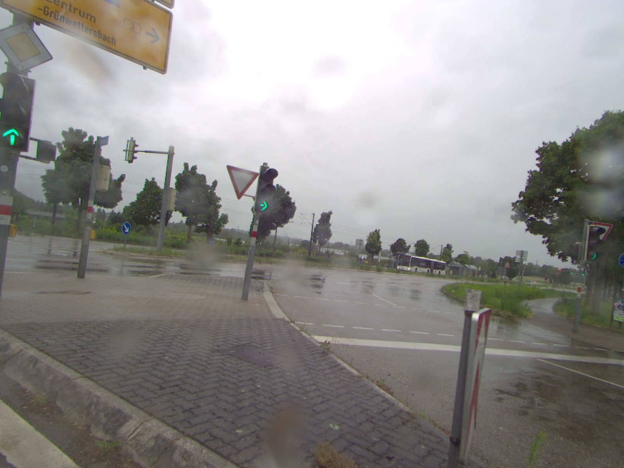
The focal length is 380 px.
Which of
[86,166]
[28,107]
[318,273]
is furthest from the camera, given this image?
[86,166]

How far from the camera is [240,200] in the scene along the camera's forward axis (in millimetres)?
9522

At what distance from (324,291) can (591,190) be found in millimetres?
11999

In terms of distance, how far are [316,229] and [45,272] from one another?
229 feet

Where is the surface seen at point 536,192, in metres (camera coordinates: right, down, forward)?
(10.68, -1.87, 17.93)

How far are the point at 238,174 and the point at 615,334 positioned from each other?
14.1 m

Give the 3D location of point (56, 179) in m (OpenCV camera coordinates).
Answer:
(-22.50, -4.64, 35.10)

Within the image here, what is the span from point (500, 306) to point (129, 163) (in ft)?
72.3

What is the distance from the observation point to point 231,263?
22717 millimetres

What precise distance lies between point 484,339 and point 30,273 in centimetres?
1125

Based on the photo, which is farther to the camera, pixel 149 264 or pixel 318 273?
pixel 318 273

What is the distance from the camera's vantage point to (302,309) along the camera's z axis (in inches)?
389

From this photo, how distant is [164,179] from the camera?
20.6 m

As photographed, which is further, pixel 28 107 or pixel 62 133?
pixel 62 133

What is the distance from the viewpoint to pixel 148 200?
56174 millimetres

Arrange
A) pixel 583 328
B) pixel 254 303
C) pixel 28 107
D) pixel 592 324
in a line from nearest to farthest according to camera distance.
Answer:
pixel 28 107 < pixel 254 303 < pixel 583 328 < pixel 592 324

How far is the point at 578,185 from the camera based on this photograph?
52.0 feet

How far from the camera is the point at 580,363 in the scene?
768 centimetres

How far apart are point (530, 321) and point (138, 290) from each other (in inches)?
528

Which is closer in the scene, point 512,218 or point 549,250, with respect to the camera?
point 512,218

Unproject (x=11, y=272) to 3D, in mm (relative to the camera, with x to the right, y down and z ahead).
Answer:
(-7312, 903, 9660)

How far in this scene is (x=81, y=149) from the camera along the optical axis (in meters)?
37.7

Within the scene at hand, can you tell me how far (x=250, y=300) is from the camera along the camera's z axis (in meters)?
9.89
